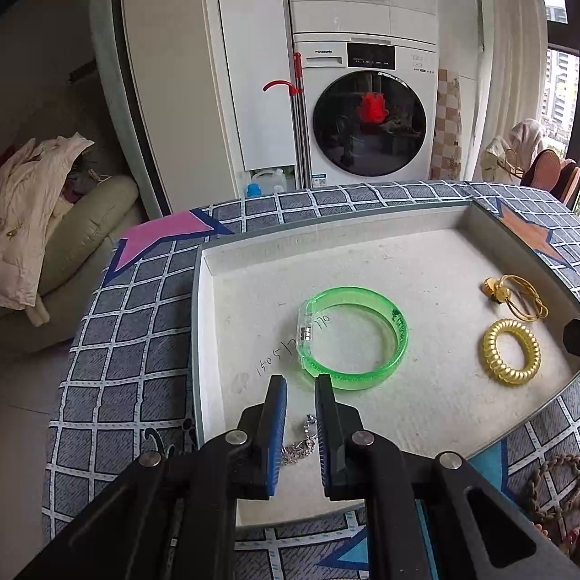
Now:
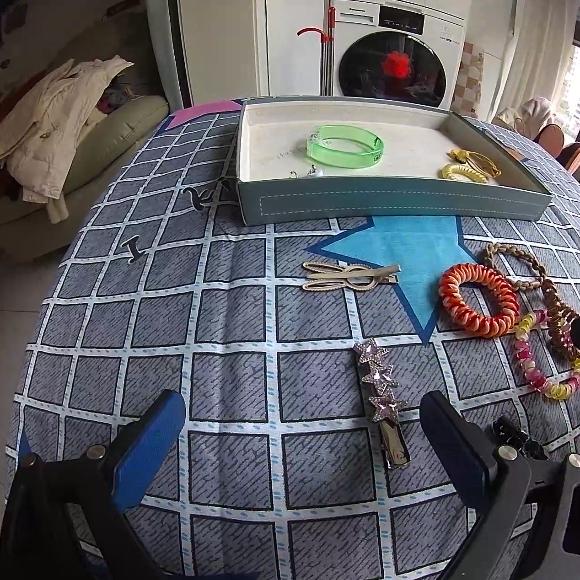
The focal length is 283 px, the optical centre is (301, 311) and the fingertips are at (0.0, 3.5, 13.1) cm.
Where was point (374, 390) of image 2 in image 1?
out of view
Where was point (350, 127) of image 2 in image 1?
[355, 288]
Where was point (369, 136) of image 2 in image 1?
[383, 303]
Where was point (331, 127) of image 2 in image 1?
[328, 292]
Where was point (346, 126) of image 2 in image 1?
[348, 281]
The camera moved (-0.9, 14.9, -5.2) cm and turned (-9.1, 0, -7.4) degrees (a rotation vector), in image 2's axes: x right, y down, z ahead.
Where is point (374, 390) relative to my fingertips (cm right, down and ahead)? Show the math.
Match in image 1: out of view, so can't triangulate
Depth ≈ 12.0 cm
Right of the camera ≈ 3.2 cm
Down from the camera ≈ 3.5 cm
From the fingertips = (right, down, depth) - fingertips = (3.2, 3.5, 12.0) - (0.0, 3.5, 13.1) = (3.2, 0.0, -1.1) cm
Between the fingers? maybe
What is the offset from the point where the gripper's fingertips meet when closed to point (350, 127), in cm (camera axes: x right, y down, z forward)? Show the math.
Match in image 1: (355, 288)
Lens distortion: too large to triangulate
Depth ≈ 24.2 cm
Right of the camera ≈ 5.0 cm
Down from the camera ≈ -18.7 cm
From the fingertips = (right, down, depth) - fingertips = (5.0, -18.7, 24.2) - (0.0, 3.5, 13.1) = (5.0, -22.2, 11.1) cm
Between the fingers? no
